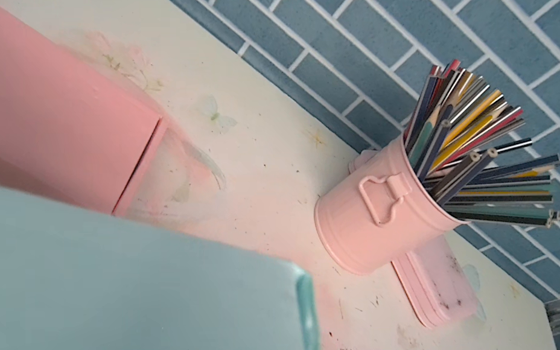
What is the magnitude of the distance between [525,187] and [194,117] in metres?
0.30

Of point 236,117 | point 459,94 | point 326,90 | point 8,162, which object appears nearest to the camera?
point 8,162

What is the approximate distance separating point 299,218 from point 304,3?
239 millimetres

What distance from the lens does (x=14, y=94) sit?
0.792ft

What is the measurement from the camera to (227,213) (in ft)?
1.19

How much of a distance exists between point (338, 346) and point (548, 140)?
1.228 ft

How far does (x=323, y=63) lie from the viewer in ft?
1.75

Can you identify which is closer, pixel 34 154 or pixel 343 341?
pixel 34 154

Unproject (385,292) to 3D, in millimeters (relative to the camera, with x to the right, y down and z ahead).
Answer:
(110, 120, 450)

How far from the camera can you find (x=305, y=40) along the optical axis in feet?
1.71

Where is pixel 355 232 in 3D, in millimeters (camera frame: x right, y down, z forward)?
(69, 53, 399)

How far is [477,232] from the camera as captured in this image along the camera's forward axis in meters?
0.66

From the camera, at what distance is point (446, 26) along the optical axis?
48.6 centimetres

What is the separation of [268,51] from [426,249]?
0.29m

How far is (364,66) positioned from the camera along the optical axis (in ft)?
1.73

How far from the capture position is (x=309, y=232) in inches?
16.59

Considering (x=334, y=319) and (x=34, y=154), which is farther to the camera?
(x=334, y=319)

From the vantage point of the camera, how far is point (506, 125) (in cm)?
39.8

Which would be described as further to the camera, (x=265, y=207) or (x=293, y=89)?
(x=293, y=89)

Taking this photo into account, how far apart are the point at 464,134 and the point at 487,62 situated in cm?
15.4

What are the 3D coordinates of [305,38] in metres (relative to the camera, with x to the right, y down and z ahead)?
(0.027, -0.153, 0.519)

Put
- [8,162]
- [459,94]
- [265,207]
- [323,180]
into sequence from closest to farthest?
1. [8,162]
2. [459,94]
3. [265,207]
4. [323,180]

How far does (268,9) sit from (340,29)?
0.09m
